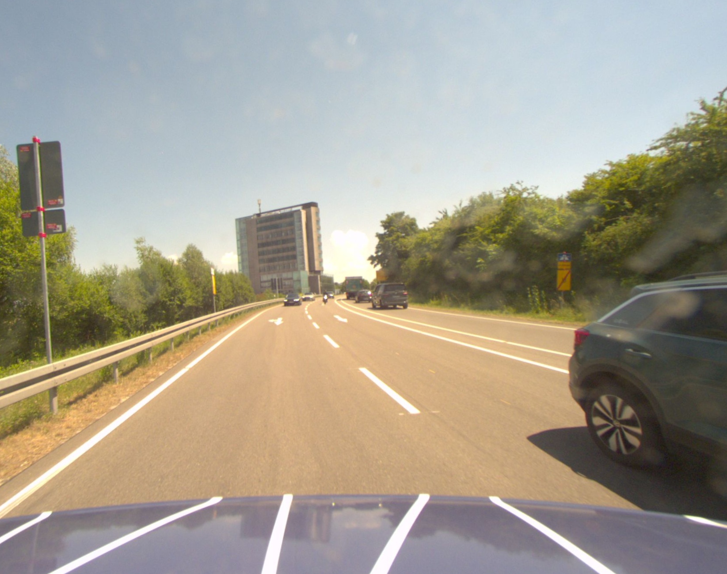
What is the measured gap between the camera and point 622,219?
17815mm

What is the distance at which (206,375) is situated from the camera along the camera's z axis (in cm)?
789

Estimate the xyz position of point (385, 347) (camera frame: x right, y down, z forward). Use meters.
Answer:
(0.49, 1.70, 11.57)

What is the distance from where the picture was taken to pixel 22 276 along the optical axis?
15.4 metres

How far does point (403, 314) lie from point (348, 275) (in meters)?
37.4

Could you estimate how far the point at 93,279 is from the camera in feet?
77.1

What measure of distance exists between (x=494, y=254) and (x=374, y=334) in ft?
53.6

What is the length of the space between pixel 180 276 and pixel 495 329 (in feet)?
130

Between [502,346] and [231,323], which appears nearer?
[502,346]

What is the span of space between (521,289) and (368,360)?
19444 millimetres

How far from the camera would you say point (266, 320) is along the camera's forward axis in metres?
23.0

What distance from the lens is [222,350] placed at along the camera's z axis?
11538 millimetres

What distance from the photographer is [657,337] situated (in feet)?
11.6

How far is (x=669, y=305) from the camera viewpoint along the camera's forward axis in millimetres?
3806

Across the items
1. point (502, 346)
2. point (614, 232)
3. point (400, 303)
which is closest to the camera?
point (502, 346)

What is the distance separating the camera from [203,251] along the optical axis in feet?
161

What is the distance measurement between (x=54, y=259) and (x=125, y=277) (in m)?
11.5

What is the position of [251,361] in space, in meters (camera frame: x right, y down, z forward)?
(-2.79, 1.83, 9.44)

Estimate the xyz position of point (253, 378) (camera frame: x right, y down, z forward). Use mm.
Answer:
(-2184, 1793, 7577)

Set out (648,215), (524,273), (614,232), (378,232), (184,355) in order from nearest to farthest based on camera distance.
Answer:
(184,355)
(648,215)
(614,232)
(524,273)
(378,232)

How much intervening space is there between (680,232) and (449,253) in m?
22.2

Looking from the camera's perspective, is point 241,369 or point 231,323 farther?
point 231,323

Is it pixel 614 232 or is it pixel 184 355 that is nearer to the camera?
pixel 184 355
